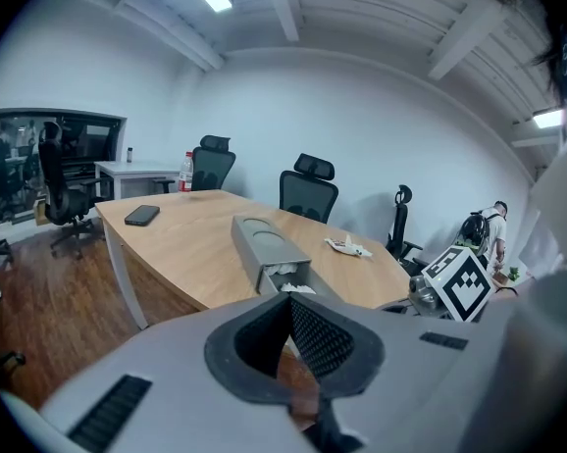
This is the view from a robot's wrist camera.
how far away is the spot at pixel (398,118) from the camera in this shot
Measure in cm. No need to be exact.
About 116 centimeters.

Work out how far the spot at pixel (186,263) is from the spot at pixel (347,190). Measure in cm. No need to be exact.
About 163 centimeters.

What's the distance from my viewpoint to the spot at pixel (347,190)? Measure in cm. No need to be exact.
About 154 centimeters.

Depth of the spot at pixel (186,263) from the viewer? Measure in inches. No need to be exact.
About 11 inches.

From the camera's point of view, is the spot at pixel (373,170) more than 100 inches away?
No.

